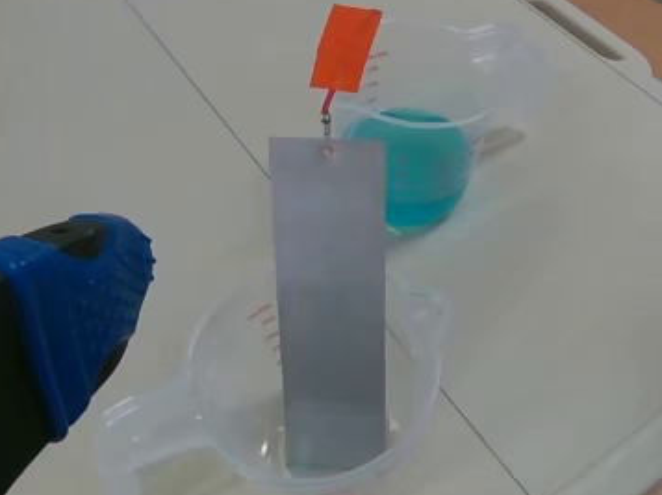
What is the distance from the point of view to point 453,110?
1.425 feet

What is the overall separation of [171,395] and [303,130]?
242mm

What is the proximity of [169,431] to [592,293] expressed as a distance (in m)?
0.24

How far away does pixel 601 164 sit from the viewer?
455 millimetres

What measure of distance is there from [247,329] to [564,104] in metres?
0.29

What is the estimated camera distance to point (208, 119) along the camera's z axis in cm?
48.0

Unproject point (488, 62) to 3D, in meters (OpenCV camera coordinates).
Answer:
(0.095, -0.112, 0.430)

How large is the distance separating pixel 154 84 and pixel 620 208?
31.7 cm

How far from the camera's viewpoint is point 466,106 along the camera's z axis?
1.397 feet

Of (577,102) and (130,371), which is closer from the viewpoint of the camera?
(130,371)

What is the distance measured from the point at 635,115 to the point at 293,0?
0.27 metres

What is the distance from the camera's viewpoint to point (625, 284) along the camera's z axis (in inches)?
15.70

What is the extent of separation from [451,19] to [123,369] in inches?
13.93

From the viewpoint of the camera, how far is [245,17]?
1.801ft

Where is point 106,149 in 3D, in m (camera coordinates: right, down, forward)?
(-0.141, -0.062, 0.466)

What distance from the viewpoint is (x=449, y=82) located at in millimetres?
429

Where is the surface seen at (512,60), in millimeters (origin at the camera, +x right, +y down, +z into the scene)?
(117, -121, 462)

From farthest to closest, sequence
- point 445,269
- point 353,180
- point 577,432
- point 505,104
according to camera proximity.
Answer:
point 505,104 > point 445,269 > point 577,432 > point 353,180

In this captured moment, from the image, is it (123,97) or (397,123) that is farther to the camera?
(123,97)

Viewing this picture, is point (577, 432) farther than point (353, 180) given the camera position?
Yes

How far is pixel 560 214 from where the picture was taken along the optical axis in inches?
16.94

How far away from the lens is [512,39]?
0.45m

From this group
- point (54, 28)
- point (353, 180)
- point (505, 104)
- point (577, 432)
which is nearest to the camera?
point (353, 180)
